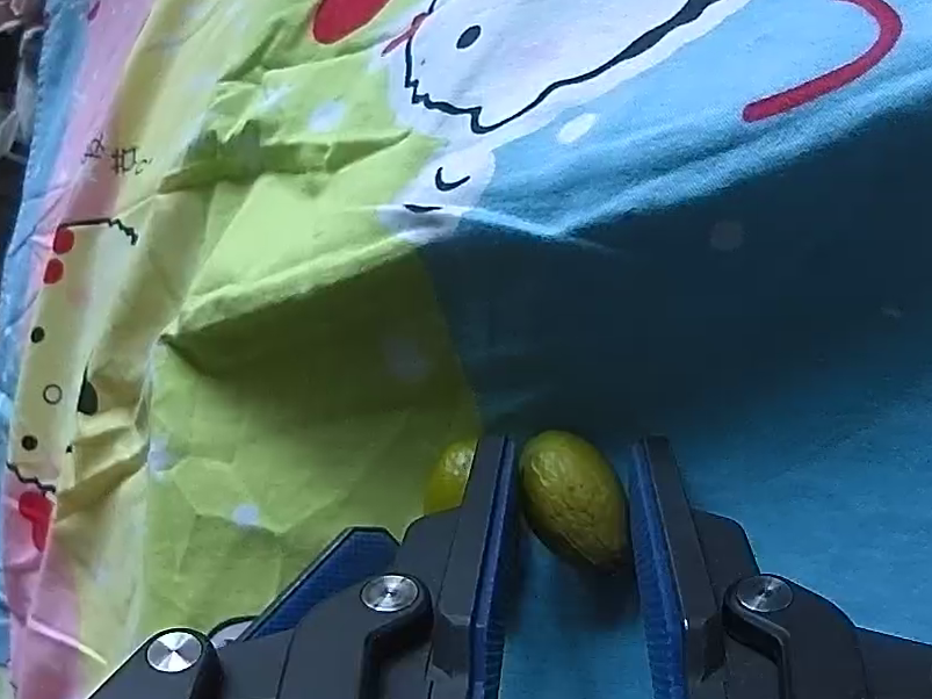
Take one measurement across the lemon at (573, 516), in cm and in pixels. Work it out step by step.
Physical size ≈ 2.4 cm
Opposite edges: (568, 432), (576, 563)
Size in the image = √((576 − 568)² + (563 − 432)²) = 131 px
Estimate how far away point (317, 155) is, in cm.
18.5
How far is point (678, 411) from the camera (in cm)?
12.3
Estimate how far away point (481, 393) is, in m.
0.140
